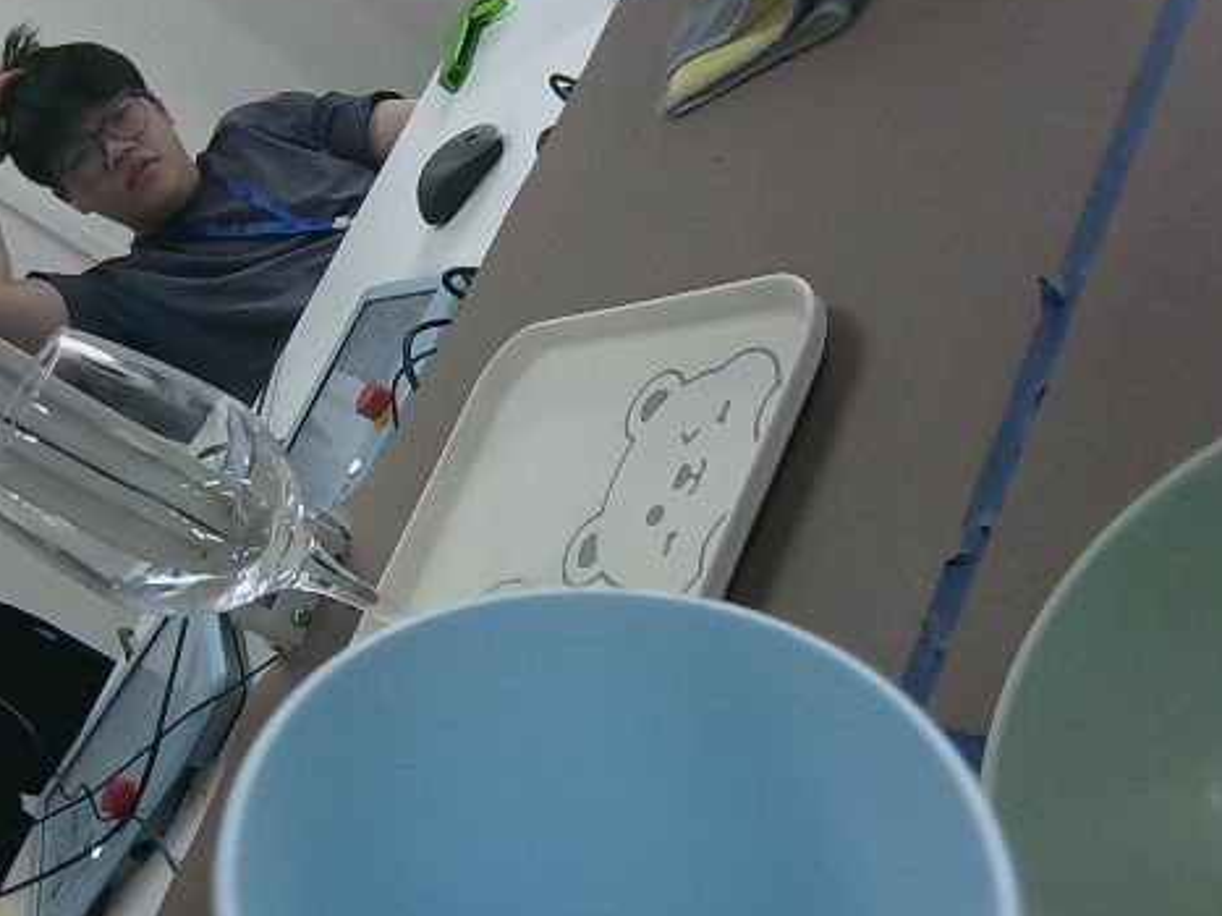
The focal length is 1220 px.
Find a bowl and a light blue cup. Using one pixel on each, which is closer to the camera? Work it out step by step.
Bowl: at (1160, 765), depth ≈ 21.7 cm
Light blue cup: at (414, 909), depth ≈ 18.0 cm
Depths: 18.0 < 21.7
Closer: light blue cup
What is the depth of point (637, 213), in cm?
56.9
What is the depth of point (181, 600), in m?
0.399
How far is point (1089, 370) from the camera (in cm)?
31.2
